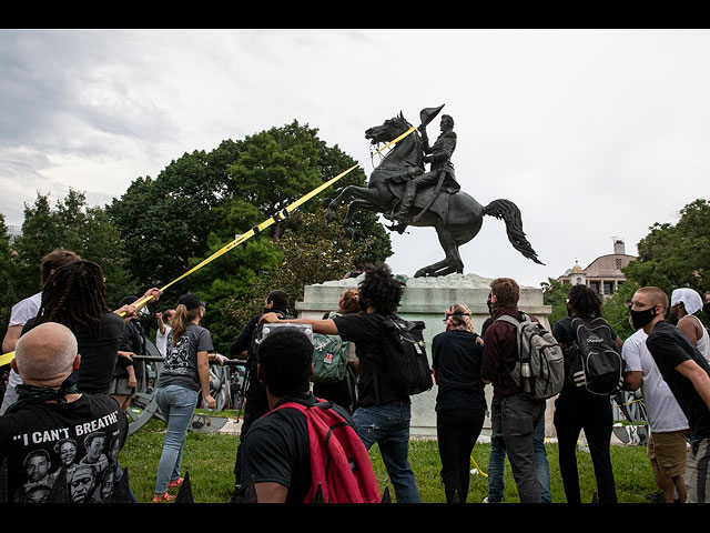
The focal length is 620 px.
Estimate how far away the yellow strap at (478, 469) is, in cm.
657.0
